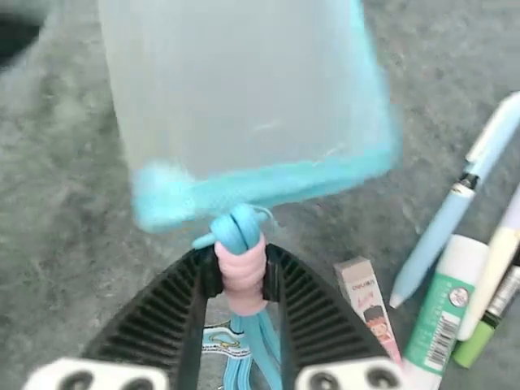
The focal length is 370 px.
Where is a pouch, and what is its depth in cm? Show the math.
Location: (244, 89)
Endpoints: (117, 117), (380, 69)
Size in the image = √((380 - 117)² + (117 - 69)²) = 267 px
True size ≈ 15.2 cm
Distance = focal length × true size / size in the image = 370 × 15.2 / 267 = 21.1 cm
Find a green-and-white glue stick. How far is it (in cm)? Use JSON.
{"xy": [443, 317], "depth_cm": 18.9}
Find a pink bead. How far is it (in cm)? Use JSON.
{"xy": [242, 284], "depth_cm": 12.5}
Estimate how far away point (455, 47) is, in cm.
22.4
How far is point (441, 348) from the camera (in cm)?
18.5
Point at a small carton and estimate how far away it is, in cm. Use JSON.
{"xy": [366, 308], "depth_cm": 18.4}
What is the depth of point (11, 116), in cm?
19.3
